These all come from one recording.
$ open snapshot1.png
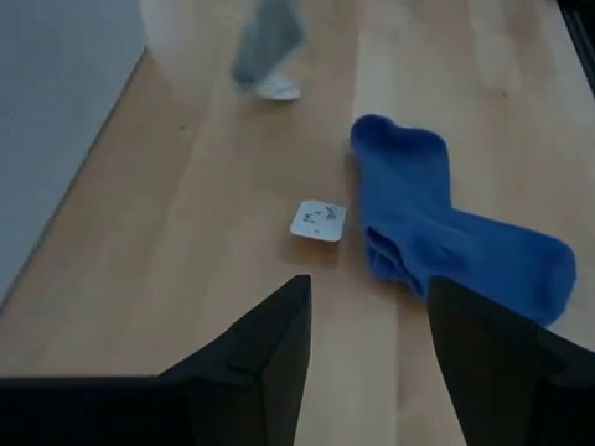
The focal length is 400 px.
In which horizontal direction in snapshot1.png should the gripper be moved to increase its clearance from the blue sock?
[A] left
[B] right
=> A
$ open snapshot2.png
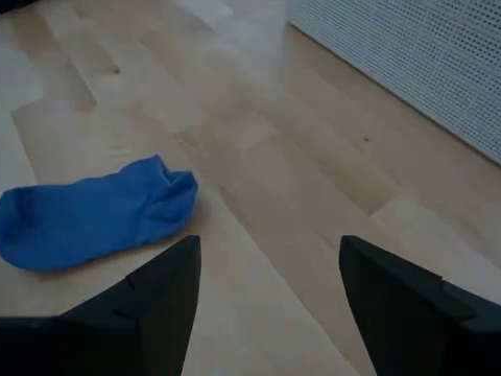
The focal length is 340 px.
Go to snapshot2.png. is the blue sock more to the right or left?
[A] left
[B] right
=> A
